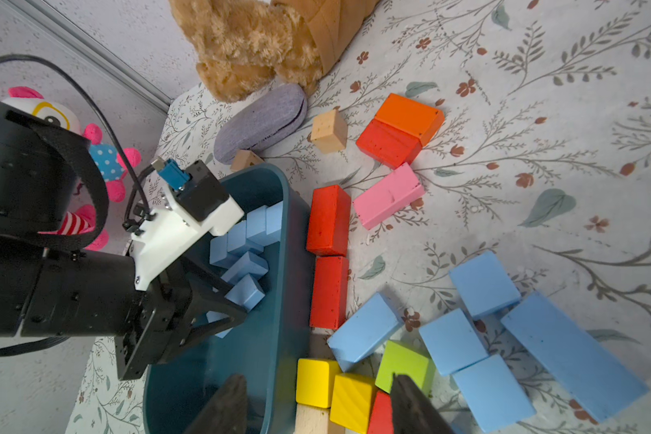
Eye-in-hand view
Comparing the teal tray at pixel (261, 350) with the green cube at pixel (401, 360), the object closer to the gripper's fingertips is the green cube.
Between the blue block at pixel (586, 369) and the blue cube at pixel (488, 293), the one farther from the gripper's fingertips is the blue block.
